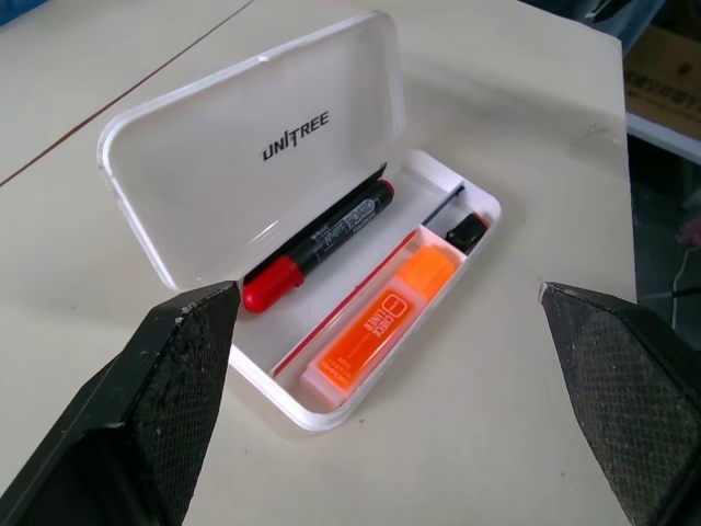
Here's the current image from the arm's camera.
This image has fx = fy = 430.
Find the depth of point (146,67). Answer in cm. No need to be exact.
33
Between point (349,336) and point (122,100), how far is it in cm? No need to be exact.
24
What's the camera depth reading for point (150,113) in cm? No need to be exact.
16
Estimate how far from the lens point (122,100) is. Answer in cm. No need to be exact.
30
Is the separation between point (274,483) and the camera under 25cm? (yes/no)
Yes
